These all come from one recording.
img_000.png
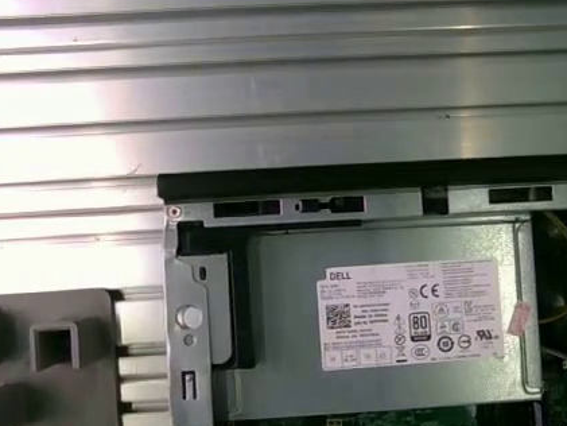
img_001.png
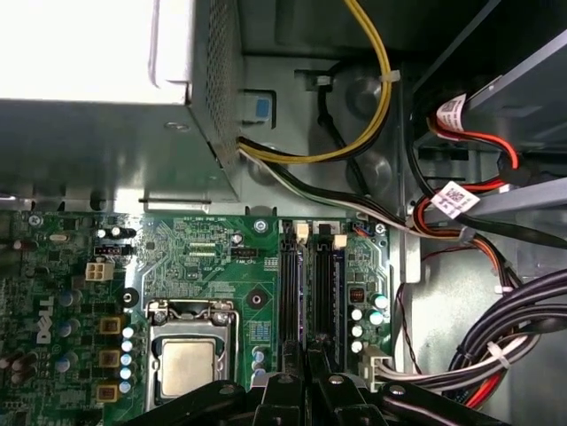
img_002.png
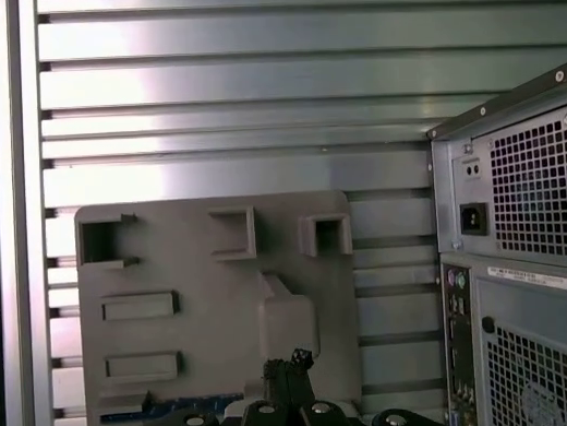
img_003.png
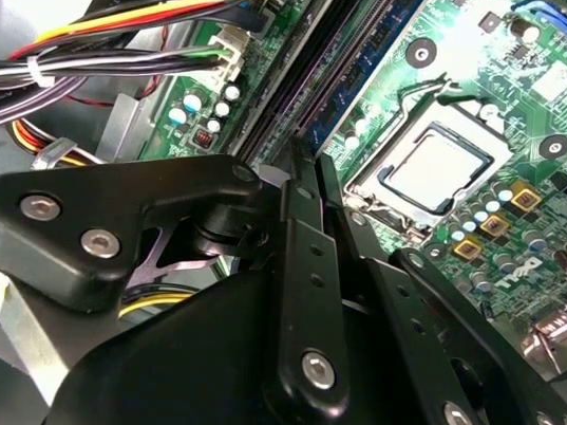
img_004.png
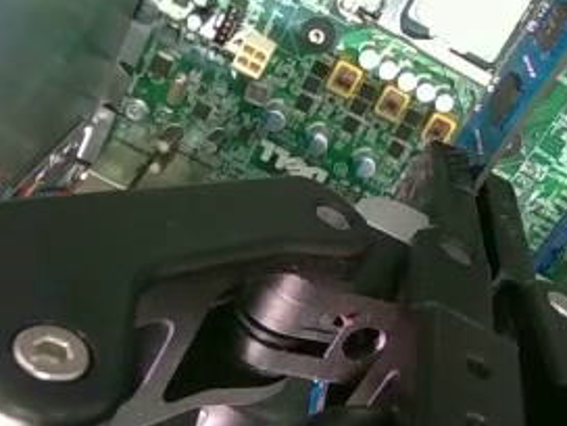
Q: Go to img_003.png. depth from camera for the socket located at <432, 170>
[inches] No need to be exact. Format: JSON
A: {"answer_in": 7}
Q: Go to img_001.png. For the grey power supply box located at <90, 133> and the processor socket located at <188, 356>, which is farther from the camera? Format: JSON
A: {"answer": "processor socket"}
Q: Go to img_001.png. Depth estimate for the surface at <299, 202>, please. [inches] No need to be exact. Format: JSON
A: {"answer_in": 9}
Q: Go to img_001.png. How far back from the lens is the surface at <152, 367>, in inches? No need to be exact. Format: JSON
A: {"answer_in": 8}
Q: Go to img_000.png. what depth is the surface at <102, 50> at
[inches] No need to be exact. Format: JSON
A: {"answer_in": 15}
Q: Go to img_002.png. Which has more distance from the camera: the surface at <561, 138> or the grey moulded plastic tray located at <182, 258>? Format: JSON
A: {"answer": "grey moulded plastic tray located at <182, 258>"}
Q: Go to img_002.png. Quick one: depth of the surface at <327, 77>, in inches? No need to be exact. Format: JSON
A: {"answer_in": 14}
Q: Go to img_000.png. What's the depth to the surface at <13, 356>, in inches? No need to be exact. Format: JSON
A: {"answer_in": 14}
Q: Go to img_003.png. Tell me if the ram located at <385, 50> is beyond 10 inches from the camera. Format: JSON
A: {"answer": false}
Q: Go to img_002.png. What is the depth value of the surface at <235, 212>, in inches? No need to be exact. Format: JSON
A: {"answer_in": 12}
